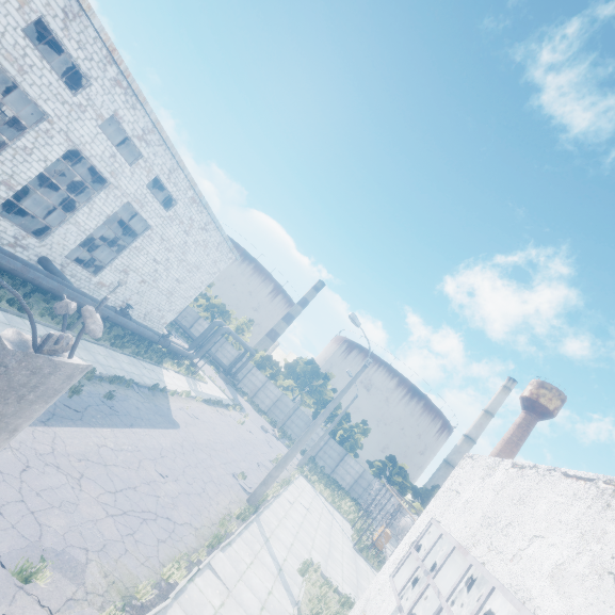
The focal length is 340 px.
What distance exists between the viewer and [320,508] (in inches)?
981

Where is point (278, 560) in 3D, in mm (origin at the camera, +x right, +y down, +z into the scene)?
(-1125, 9912, 12976)

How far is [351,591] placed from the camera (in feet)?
52.1

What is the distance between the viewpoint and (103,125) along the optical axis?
29488mm

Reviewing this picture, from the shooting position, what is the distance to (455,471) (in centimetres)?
1300

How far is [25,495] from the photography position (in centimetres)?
699

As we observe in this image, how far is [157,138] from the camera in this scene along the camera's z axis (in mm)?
21138

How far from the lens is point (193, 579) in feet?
28.0

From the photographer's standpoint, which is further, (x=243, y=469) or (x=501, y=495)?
(x=243, y=469)

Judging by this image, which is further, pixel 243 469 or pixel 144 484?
pixel 243 469

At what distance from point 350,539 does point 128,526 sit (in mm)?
20558

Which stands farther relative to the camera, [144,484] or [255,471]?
[255,471]

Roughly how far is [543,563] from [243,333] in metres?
49.3

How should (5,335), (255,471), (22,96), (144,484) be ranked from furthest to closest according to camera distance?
(22,96) > (255,471) > (144,484) > (5,335)

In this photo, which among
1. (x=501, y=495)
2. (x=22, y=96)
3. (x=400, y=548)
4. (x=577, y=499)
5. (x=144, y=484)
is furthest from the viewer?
(x=22, y=96)

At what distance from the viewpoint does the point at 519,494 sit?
8219mm

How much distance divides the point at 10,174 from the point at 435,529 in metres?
24.3

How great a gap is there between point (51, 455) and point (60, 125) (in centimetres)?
1605

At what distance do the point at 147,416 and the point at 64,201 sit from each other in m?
21.6

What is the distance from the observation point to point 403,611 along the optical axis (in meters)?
9.06

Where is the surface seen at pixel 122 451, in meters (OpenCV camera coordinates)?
(-6.13, 4.79, 11.19)

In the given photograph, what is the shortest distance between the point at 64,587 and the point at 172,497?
5.30 metres

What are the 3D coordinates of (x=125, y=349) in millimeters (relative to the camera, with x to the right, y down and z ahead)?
(-11517, 2698, 21640)
